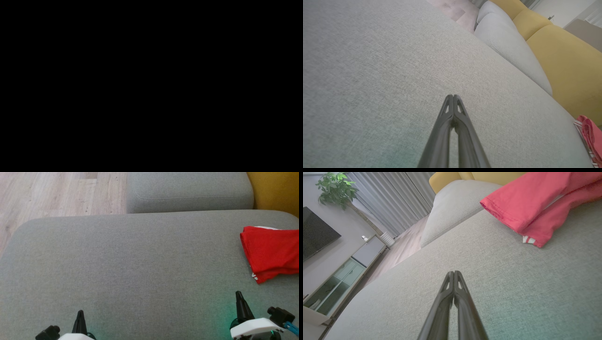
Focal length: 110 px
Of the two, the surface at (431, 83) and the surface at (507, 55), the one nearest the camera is the surface at (431, 83).
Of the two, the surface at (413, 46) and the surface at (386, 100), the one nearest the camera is the surface at (386, 100).
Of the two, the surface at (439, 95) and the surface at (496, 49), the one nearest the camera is the surface at (439, 95).
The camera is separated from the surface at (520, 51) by 680 mm.
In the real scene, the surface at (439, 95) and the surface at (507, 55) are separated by 559 mm, point to point.
